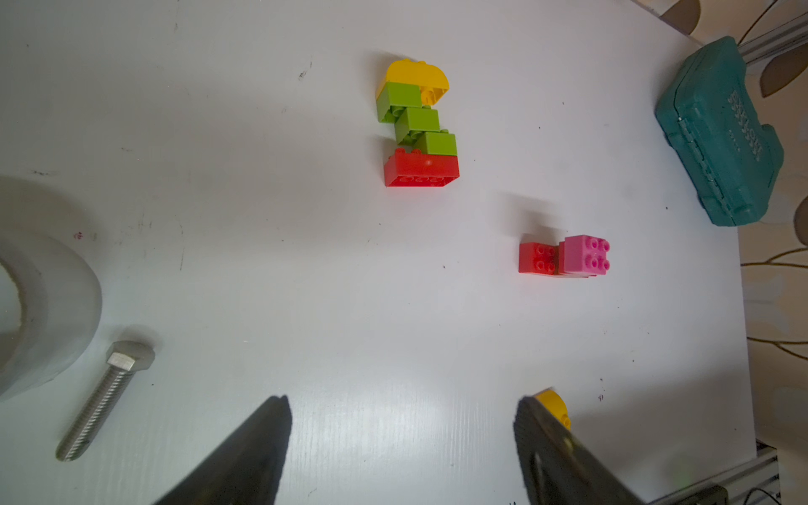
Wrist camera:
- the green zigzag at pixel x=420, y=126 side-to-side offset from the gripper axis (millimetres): right 16
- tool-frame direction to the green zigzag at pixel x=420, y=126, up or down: up
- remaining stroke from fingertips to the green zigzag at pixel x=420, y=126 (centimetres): 21.1
